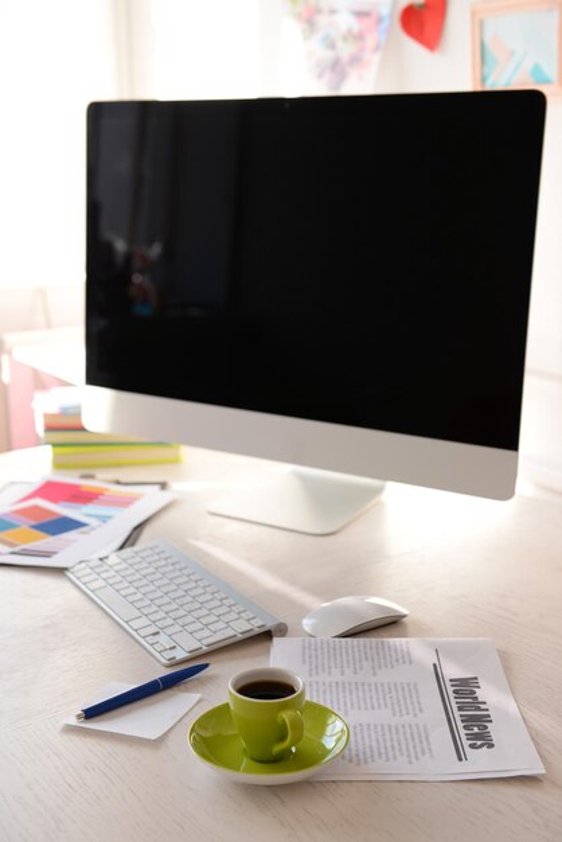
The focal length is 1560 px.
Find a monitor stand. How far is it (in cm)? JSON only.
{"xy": [303, 501], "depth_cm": 180.0}
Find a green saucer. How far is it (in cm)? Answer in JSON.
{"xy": [288, 771], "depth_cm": 121.2}
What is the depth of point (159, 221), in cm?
176.8
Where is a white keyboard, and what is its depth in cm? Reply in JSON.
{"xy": [171, 600], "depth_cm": 151.3}
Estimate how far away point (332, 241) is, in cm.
162.4
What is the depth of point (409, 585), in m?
1.56
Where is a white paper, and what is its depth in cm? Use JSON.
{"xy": [416, 705], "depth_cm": 131.6}
